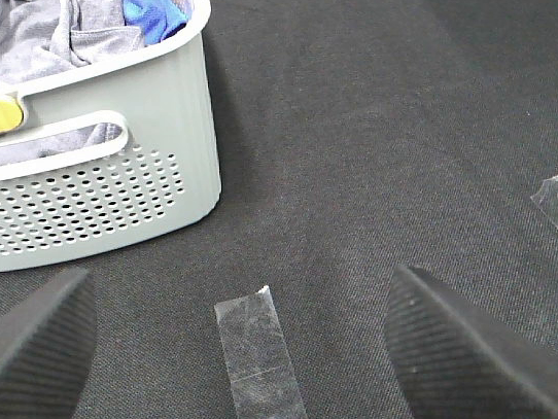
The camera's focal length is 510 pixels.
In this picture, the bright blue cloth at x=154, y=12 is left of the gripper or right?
Left
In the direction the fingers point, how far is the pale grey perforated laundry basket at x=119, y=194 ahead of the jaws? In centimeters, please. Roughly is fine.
24 cm
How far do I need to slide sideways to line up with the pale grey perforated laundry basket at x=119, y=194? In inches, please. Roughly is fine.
3 in left
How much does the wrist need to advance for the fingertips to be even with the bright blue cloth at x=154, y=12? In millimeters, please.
421 mm
